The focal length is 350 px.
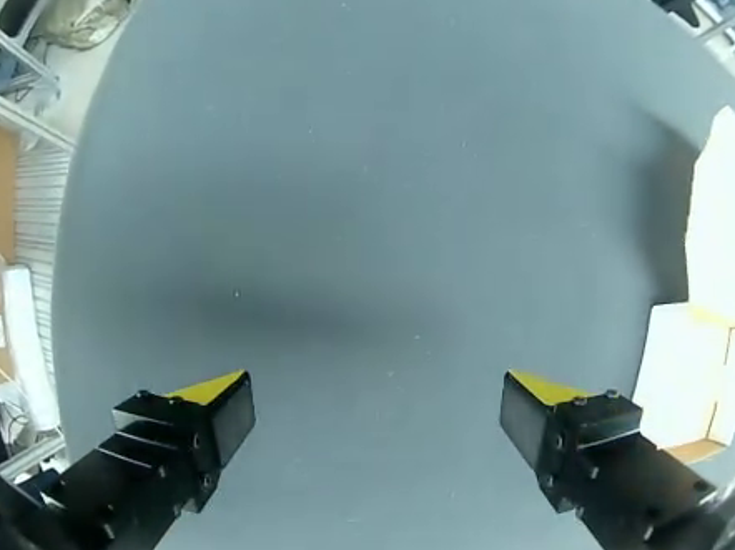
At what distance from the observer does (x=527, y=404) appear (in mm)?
89

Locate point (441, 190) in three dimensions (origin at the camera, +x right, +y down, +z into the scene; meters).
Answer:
(0.046, -0.053, 0.212)

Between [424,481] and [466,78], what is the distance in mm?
285

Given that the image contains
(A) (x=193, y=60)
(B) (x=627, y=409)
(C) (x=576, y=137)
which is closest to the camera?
(B) (x=627, y=409)

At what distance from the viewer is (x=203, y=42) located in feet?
0.654

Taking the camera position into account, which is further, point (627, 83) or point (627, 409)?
point (627, 83)

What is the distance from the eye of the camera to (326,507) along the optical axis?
204mm

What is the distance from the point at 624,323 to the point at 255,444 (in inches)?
11.30

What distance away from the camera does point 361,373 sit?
0.207 meters

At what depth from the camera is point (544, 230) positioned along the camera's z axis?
0.218 metres

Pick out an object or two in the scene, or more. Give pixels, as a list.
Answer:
- box [710,298]

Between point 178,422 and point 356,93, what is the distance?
0.694ft

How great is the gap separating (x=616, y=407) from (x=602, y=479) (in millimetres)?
22

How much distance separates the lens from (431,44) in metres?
0.214

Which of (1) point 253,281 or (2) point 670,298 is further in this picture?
(2) point 670,298

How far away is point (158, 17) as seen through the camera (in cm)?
19.5

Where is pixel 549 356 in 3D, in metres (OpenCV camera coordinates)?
(0.127, 0.059, 0.218)

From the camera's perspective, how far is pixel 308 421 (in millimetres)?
204
